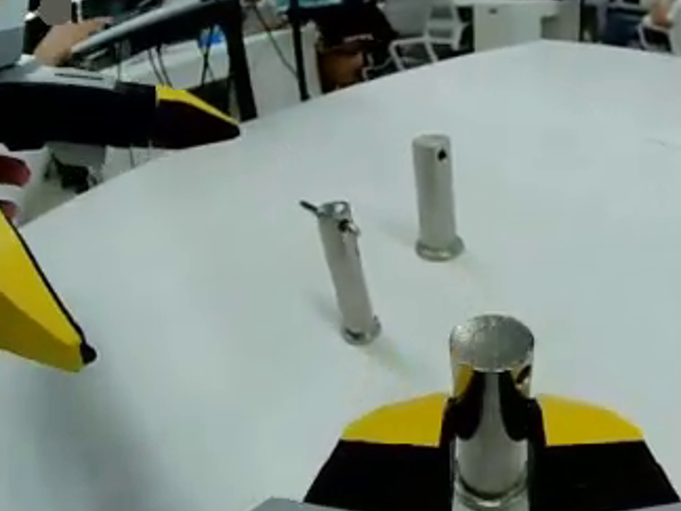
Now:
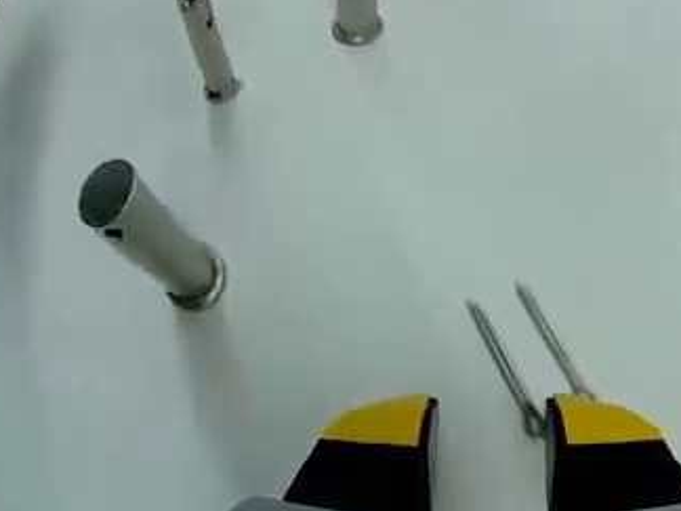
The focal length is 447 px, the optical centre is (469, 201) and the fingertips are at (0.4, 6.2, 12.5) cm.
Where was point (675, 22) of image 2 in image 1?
[624, 148]
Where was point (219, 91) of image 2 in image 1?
[363, 331]
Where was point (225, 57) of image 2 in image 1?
[365, 291]
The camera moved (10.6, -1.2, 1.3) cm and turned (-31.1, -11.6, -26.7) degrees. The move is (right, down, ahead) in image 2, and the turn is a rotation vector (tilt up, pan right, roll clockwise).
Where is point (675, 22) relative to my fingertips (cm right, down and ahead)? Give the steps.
In image 1: (624, 148)
Lens distortion: too large to triangulate
Estimated depth ≈ 26.5 cm
Right of the camera ≈ 14.1 cm
Down from the camera ≈ -12.3 cm
Offset = (right, down, depth) - fingertips = (14.1, -12.3, 26.5) - (0.4, 6.2, 12.5) = (13.7, -18.5, 14.0) cm
Between the fingers? no
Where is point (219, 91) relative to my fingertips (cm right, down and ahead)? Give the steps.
In image 1: (363, 331)
Lens distortion: too large to triangulate
Estimated depth ≈ 17.2 cm
Right of the camera ≈ -11.1 cm
Down from the camera ≈ -4.9 cm
Offset = (right, down, depth) - fingertips = (-11.1, -4.9, 17.2) - (0.4, 6.2, 12.5) = (-11.5, -11.1, 4.7) cm
Between the fingers? no
